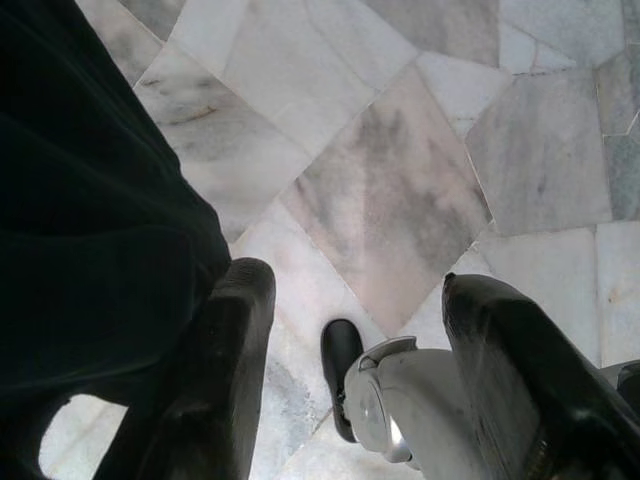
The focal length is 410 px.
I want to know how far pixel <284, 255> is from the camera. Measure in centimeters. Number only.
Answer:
70.0
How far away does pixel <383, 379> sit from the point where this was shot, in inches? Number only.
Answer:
12.3
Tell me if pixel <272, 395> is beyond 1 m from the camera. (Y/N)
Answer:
N
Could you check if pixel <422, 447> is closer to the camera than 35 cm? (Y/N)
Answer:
Y
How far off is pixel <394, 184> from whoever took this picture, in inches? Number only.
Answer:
29.0
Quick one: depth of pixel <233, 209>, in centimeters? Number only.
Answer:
70.5
